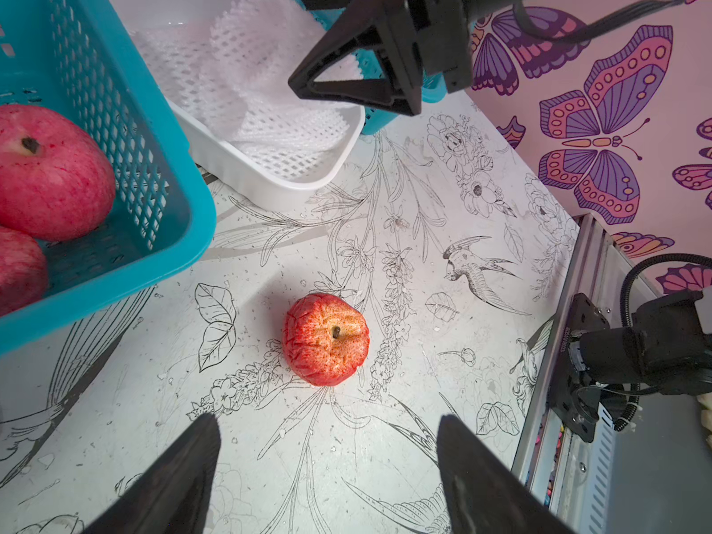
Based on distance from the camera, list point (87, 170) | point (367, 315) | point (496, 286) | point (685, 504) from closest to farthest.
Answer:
point (87, 170) < point (367, 315) < point (496, 286) < point (685, 504)

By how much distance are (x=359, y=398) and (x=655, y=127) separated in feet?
1.998

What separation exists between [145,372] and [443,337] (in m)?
0.288

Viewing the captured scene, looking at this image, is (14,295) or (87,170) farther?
(87,170)

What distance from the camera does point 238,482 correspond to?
0.697 ft

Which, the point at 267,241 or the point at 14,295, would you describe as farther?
the point at 267,241

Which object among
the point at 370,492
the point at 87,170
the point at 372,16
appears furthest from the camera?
the point at 370,492

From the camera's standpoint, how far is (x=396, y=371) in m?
0.306

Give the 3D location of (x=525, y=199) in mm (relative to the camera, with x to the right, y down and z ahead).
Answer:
(286, -108, 535)

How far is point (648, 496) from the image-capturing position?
422 mm

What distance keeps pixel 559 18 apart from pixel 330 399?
0.619 m

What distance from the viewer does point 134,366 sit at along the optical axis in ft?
0.665

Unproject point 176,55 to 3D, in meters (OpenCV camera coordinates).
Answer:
(-0.130, -0.144, 0.204)

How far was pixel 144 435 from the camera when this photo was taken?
194 millimetres

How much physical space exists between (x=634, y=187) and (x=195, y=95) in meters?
0.704

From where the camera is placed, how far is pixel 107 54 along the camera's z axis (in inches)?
6.29

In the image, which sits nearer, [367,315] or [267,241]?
[267,241]

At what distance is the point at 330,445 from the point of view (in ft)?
0.827

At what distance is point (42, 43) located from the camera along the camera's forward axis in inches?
8.22

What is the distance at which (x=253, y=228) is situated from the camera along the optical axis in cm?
28.0

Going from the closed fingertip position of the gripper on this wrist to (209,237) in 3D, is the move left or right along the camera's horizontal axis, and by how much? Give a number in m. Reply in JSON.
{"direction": "left", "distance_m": 0.071}

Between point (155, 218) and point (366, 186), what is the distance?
0.239 metres

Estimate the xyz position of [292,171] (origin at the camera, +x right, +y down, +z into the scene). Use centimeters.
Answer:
(-6.0, -8.2, 26.9)

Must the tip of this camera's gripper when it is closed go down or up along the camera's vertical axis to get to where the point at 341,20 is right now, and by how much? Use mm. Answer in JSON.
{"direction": "up", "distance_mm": 168}

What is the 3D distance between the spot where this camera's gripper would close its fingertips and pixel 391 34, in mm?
157

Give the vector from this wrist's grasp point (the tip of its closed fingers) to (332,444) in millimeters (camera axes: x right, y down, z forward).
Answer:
(-12, 91, 158)

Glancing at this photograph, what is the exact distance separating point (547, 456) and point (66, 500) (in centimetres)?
44.4
